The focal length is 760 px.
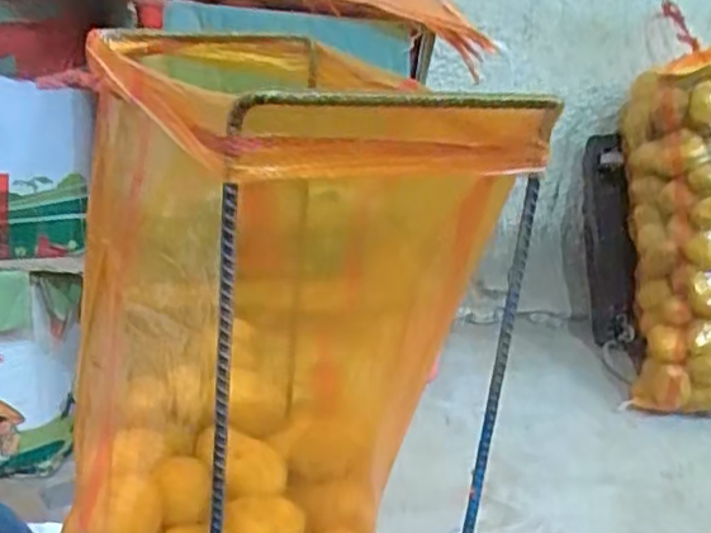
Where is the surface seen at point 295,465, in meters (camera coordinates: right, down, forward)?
(-0.056, 0.186, 0.697)

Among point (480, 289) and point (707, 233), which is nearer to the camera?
point (707, 233)

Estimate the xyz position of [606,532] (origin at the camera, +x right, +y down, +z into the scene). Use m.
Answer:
(0.361, 0.387, 1.118)

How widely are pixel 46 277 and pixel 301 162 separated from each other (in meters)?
0.654

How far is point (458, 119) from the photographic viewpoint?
0.392m

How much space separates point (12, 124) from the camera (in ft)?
2.631

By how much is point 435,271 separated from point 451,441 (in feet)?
1.390

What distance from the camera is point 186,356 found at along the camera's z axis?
456mm

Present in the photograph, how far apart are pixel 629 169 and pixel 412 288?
77.8 cm

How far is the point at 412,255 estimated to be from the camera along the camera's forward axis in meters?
0.965

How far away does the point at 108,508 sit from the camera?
58.9 cm

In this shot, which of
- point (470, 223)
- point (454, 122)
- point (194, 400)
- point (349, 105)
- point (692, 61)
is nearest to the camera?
point (349, 105)

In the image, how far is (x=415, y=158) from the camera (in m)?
0.394

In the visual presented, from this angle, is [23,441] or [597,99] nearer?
[23,441]

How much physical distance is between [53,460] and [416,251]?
0.592 metres

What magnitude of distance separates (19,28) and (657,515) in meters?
1.088

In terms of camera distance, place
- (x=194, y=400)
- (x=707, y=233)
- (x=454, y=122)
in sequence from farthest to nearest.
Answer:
(x=707, y=233)
(x=194, y=400)
(x=454, y=122)

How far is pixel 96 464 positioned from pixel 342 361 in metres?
0.493

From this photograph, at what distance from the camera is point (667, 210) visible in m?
1.418

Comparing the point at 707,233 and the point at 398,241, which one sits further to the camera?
the point at 707,233

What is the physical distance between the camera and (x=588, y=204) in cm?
176.3

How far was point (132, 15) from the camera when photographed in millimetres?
734

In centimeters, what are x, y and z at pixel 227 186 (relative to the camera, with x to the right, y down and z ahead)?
(-6.1, -3.7, 35.5)
